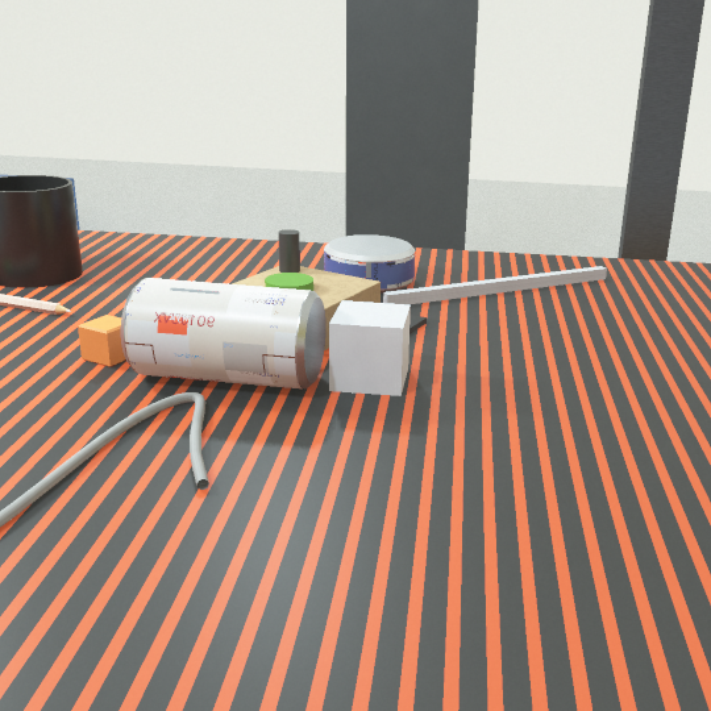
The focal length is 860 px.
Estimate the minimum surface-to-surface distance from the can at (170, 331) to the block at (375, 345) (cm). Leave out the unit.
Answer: 1
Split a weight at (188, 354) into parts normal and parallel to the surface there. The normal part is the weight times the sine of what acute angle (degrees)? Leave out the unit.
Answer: 8
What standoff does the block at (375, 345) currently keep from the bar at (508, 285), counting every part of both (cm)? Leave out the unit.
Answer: 13
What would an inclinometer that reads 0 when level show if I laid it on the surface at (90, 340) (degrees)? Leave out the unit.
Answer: 90
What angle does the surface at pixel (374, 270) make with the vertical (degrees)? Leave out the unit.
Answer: 0
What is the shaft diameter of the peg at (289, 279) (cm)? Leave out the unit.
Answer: 4
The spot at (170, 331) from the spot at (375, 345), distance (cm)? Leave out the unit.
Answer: 13
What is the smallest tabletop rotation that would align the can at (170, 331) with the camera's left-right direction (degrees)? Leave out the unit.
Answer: 12
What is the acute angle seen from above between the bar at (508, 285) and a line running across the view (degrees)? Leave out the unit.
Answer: 23
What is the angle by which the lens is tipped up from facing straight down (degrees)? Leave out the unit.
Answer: 68
